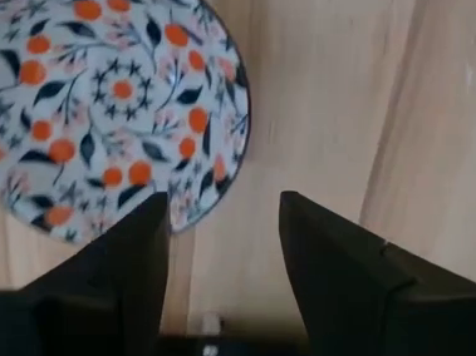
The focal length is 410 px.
Operator: How far left or right, up or down, and forward or back must the fingertips move to reach the white floral-patterned mini bowl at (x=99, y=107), in inches?
Robot: Left 2.2 inches, up 0.1 inches, forward 4.1 inches
